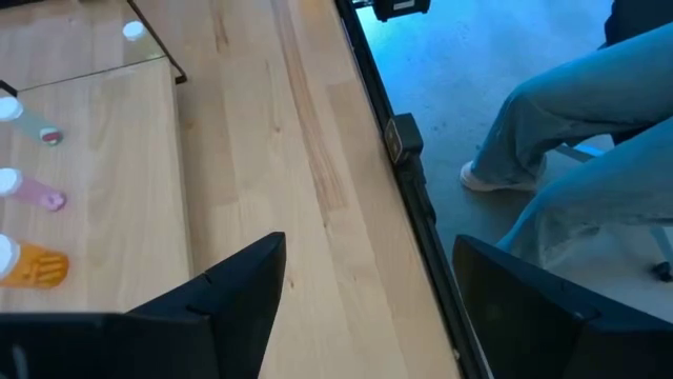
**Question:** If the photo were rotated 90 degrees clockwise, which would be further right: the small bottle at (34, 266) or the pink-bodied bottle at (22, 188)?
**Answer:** the pink-bodied bottle

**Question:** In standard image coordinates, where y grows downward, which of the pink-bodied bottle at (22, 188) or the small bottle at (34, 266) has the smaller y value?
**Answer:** the pink-bodied bottle

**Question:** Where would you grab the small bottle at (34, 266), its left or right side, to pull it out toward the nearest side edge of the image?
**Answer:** left

